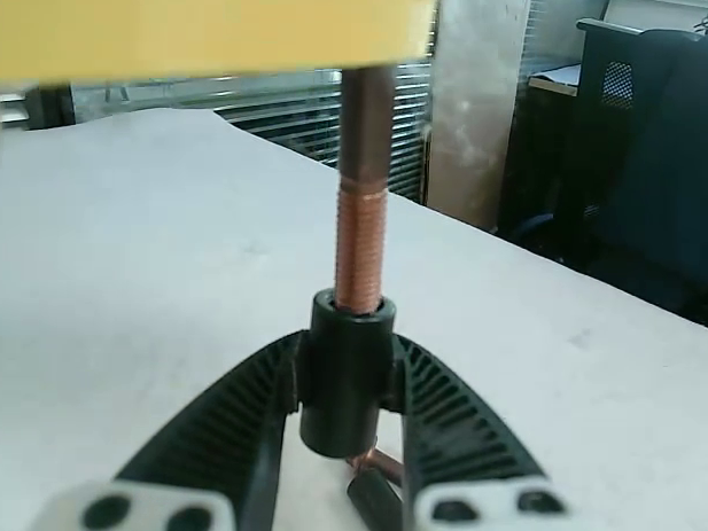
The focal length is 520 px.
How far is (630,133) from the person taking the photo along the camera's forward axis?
523mm

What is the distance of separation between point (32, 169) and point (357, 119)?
553 millimetres

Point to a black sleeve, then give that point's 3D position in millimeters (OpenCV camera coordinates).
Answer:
(345,405), at (-2, 33, 121)

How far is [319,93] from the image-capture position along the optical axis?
3.484ft

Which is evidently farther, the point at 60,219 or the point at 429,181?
the point at 429,181

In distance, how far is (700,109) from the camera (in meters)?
0.438

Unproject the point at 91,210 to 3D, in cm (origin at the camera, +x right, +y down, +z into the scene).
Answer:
(-23.4, -4.9, 46.7)

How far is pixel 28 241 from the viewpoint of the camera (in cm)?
41.2

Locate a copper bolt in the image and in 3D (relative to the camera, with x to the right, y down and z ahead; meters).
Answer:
(360, 240), at (0.001, -0.005, 0.105)

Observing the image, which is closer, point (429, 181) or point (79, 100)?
point (79, 100)

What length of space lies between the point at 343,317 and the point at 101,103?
0.734 m

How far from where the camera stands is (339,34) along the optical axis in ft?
0.220

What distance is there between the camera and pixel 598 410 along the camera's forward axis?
311 millimetres

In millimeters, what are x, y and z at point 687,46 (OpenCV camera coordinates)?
(303, -199, 464)

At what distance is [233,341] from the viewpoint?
332 millimetres

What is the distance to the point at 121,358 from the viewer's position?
1.015ft

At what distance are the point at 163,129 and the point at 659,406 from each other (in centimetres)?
64.0

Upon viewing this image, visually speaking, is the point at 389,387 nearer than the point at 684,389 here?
Yes

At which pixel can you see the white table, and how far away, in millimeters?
(122, 273), 387 millimeters

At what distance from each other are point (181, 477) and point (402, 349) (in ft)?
0.187
